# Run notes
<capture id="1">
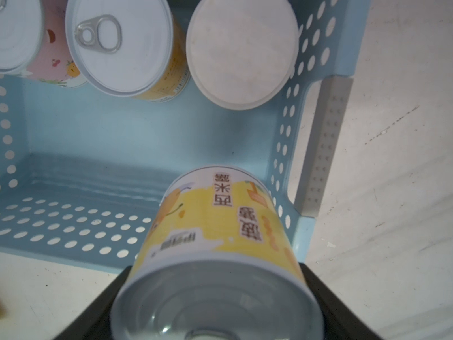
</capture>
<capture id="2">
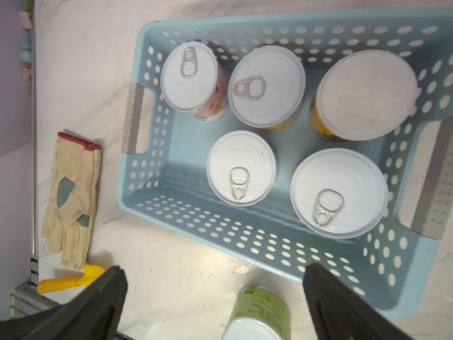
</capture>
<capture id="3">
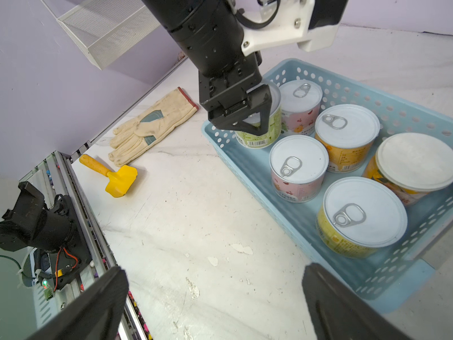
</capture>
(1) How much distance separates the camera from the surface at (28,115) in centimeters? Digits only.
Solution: 48
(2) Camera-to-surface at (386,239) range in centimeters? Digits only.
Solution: 20
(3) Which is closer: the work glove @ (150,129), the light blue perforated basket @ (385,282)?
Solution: light blue perforated basket
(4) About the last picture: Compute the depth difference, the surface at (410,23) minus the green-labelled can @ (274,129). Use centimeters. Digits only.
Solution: 12
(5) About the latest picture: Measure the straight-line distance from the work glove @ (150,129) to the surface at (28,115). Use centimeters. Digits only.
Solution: 35
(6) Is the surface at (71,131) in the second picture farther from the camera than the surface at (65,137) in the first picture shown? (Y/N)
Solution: Y
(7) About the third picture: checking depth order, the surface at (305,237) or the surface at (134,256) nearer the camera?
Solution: surface at (305,237)
